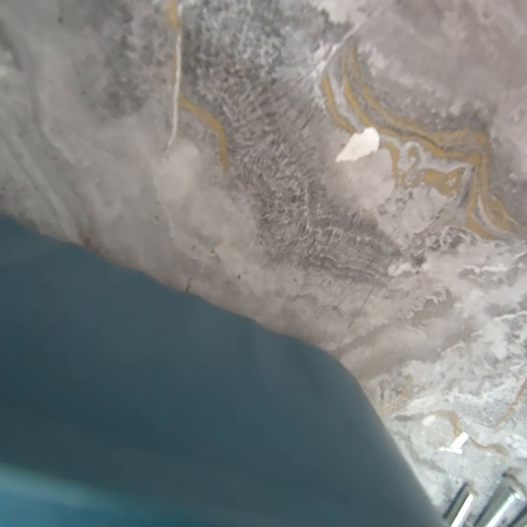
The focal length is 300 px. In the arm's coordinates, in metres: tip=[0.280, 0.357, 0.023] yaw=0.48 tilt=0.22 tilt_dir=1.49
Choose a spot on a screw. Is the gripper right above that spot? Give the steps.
Screw: pixel (469, 495)
Going straight down, the gripper lands at: (291, 402)
Offset right in the image ~ 0.080 m
Offset up in the image ~ -0.053 m
Image right, in the arm's axes = (cos(yaw), sin(yaw)) = (cos(0.48), sin(0.48)) = (0.887, 0.462)
Image up, in the arm's axes = (-sin(yaw), cos(yaw)) = (-0.462, 0.887)
Move = offset right * image right + offset up * image up = 0.080 * (0.887, 0.462) + (-0.053) * (-0.462, 0.887) = (0.095, -0.010) m
Target = tip + move = (0.280, 0.357) + (0.095, -0.010) = (0.375, 0.347) m
Distance to move = sqrt(0.095**2 + (-0.010)**2) = 0.096 m
Lined up (within 0.02 m)? 0.096 >= 0.02, so no
